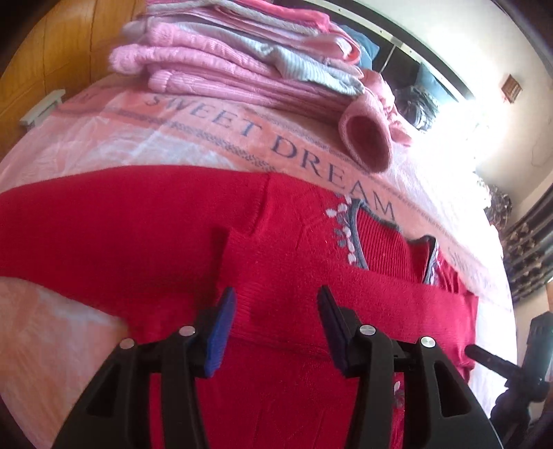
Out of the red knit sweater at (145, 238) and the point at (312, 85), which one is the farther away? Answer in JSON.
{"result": "point at (312, 85)"}
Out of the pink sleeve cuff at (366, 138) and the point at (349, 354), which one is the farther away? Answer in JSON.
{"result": "pink sleeve cuff at (366, 138)"}
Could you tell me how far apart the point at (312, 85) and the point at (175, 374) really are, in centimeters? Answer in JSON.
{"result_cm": 38.0}
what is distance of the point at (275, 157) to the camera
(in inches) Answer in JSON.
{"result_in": 9.7}
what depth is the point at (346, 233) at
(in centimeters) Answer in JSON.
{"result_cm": 22.3}
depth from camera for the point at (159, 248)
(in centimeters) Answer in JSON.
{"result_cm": 14.0}
